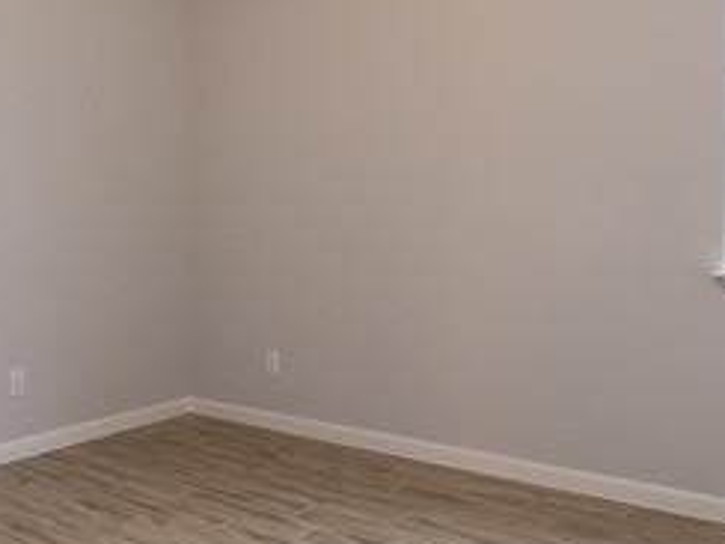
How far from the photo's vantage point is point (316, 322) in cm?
449

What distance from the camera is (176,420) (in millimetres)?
4765

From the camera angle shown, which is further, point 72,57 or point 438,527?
point 72,57

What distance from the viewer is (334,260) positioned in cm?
441

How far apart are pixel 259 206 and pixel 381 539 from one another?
2.06 meters

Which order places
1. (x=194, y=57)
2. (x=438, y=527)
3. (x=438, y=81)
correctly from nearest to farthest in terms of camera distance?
(x=438, y=527) → (x=438, y=81) → (x=194, y=57)

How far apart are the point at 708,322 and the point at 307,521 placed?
1738 mm

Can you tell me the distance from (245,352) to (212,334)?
26 centimetres

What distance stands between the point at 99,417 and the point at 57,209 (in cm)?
114

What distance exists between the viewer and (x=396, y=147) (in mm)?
4176

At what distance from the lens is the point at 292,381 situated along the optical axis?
459 centimetres

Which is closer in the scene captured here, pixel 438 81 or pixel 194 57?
pixel 438 81

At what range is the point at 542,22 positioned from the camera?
3760 millimetres

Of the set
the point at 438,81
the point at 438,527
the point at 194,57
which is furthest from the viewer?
the point at 194,57

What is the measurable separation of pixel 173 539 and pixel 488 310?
1745mm

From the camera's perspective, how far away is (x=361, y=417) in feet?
14.4

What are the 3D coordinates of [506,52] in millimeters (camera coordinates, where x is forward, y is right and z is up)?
(3852, 611, 989)

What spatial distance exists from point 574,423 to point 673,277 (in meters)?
0.74

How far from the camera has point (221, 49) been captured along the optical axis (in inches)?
186

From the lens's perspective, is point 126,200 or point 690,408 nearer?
point 690,408

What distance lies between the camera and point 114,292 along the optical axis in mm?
4440

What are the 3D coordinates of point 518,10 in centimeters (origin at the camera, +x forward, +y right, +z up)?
(381, 66, 116)

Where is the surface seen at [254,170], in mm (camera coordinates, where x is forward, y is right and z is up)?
(4645, -631, 572)
